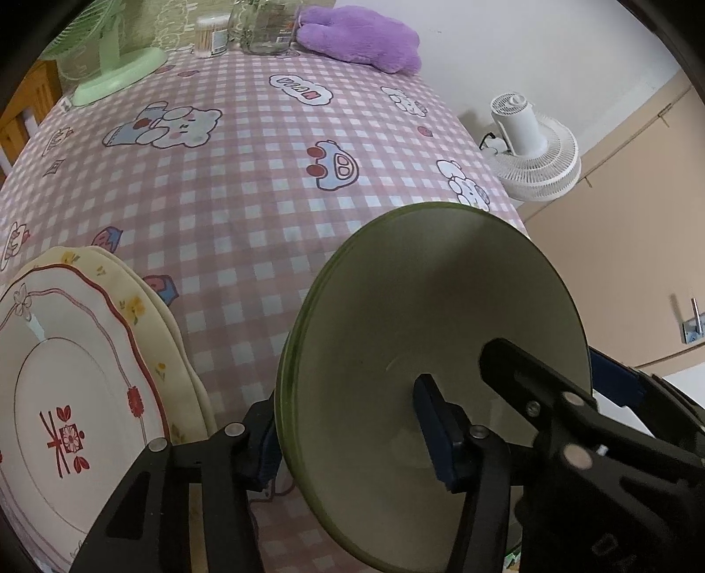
The camera sees the surface at (535, 420) at a depth of 2.5 in.
The 3D distance between the surface at (138, 355) and the surface at (399, 483) comes to 4.5 in.
Going straight from the surface at (392, 252) to the surface at (481, 203) covers 9.6 in.
The surface at (267, 497) appears at a camera distance of 4.7 in.
The surface at (481, 203) appears at a camera distance of 10.6 in.
From the look of it, the surface at (392, 252) is 3.5 in from the camera.
The z-distance from the camera to the surface at (399, 483) is 3.7 in.
The front-to-back separation from the surface at (138, 355) back to the surface at (318, 159) is 5.1 in.
